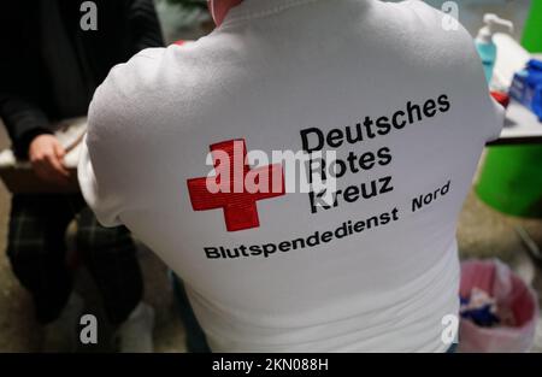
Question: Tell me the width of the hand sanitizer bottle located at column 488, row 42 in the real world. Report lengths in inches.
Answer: 3 in

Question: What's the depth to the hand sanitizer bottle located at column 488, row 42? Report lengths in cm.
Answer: 142 cm

